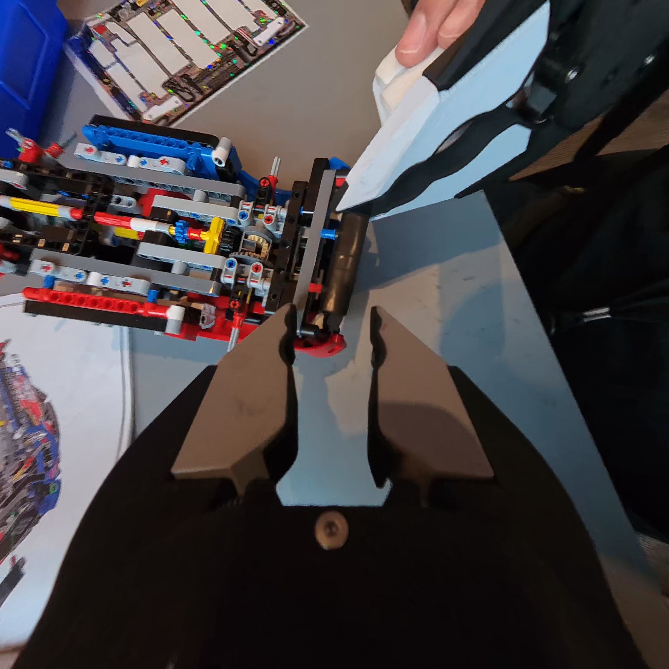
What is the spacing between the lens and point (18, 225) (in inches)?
7.44

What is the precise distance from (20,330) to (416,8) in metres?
0.348

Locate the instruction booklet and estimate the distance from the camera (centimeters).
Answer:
(54, 434), 21.7 centimeters

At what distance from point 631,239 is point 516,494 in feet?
0.752

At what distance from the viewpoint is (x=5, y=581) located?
181 mm

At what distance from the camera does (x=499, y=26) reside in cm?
9.7

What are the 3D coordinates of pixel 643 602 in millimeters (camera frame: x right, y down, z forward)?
(199, 172, 180)

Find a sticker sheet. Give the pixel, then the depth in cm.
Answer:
(181, 54), 27.6 cm

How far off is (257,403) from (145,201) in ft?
0.623

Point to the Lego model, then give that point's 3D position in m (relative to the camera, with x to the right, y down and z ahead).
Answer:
(181,235), at (-0.093, -0.060, 0.171)

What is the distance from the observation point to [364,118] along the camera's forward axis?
10.03 inches

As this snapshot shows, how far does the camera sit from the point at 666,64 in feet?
1.078

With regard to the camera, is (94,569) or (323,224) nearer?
(94,569)

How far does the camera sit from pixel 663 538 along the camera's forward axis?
21.1 centimetres

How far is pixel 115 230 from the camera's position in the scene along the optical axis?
7.52 inches

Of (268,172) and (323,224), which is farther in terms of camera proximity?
(268,172)

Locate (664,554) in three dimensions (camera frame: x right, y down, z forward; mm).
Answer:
(886, 591, 752)

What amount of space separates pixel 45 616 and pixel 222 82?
368 mm

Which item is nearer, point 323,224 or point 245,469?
point 245,469

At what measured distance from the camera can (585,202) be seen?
9.65 inches

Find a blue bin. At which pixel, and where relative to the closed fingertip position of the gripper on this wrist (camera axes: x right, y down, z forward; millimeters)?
(21, 65), offset (-264, -212, 85)
